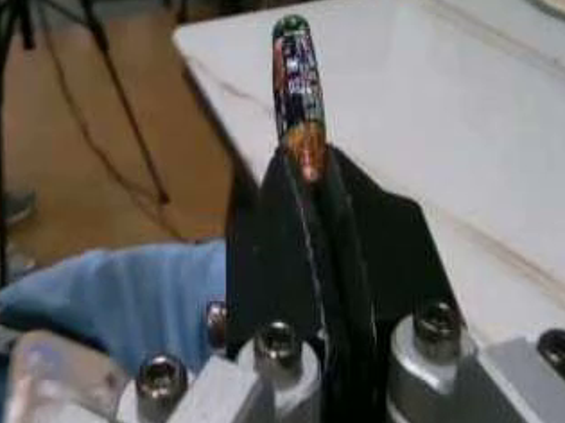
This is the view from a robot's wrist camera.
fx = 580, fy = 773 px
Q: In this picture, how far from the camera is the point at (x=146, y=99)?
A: Roughly 229 cm.
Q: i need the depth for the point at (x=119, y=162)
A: 197 cm.
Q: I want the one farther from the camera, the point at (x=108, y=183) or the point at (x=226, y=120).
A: I think the point at (x=108, y=183).
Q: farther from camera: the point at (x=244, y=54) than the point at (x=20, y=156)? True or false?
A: False.
